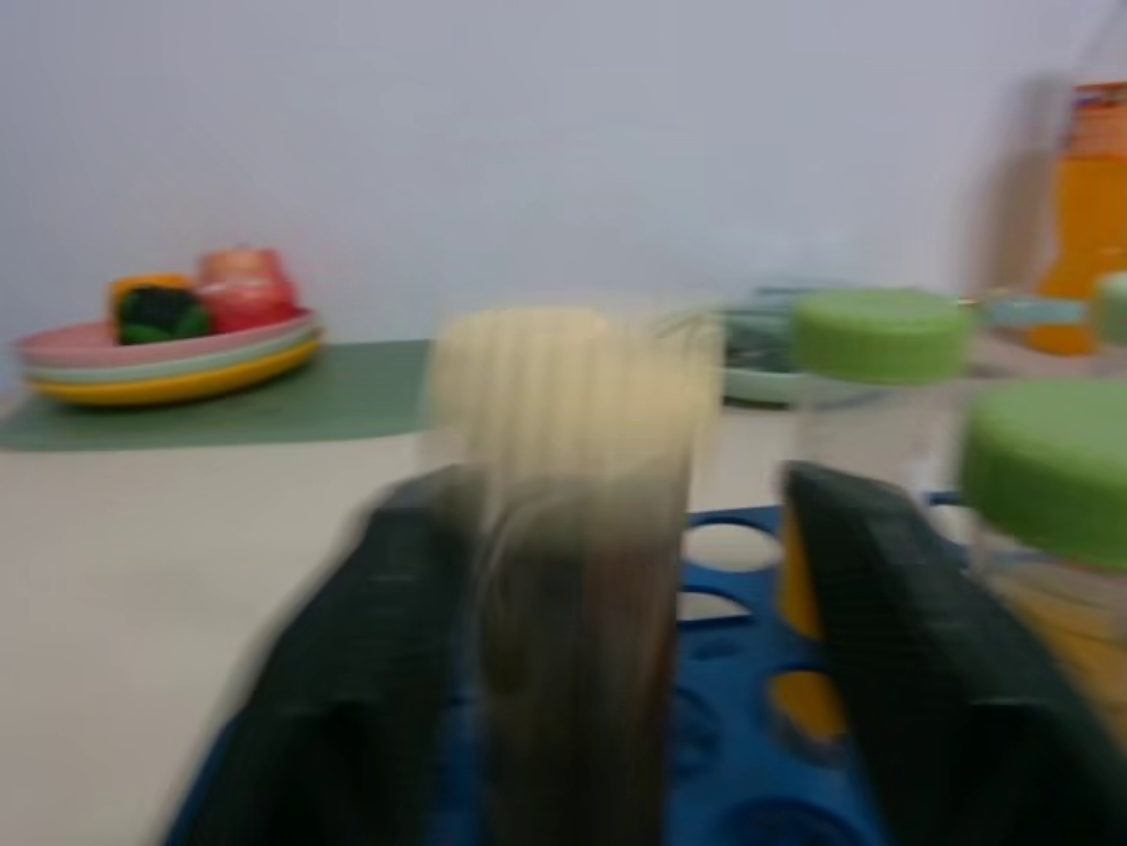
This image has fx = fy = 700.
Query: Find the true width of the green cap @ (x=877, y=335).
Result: approximately 0.031 m
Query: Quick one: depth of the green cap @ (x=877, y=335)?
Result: approximately 0.128 m
